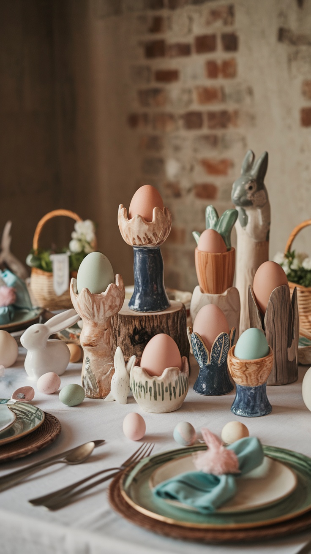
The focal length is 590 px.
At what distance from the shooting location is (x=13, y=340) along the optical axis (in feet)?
4.09

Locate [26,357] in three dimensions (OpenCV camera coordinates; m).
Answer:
(-0.25, 0.16, 1.16)

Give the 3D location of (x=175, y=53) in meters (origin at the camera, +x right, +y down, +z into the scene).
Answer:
(0.11, -1.15, 3.06)

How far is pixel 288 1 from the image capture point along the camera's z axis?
2.68 meters

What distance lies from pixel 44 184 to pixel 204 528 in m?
3.07

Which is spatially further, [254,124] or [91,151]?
[91,151]

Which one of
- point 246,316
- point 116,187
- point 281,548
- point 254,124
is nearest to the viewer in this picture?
point 281,548

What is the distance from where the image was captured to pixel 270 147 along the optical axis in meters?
2.88

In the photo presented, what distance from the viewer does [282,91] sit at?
9.14 feet

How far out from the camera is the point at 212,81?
9.80 feet

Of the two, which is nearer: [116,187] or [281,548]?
[281,548]

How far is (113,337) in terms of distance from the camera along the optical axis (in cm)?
110

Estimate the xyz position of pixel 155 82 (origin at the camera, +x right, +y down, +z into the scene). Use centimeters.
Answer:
(0, -104, 316)

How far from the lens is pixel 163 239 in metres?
1.10

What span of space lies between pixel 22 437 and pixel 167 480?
0.27 m

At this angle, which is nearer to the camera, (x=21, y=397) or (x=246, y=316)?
(x=21, y=397)

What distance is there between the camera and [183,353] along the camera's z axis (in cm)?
115

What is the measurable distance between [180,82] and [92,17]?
67 centimetres

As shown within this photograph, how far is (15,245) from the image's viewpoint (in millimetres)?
3377

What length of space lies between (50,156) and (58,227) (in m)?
0.43

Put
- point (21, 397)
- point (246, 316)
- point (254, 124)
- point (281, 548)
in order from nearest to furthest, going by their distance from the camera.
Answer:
point (281, 548) < point (21, 397) < point (246, 316) < point (254, 124)

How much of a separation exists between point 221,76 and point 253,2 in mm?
361

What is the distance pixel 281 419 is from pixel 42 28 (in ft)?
10.1
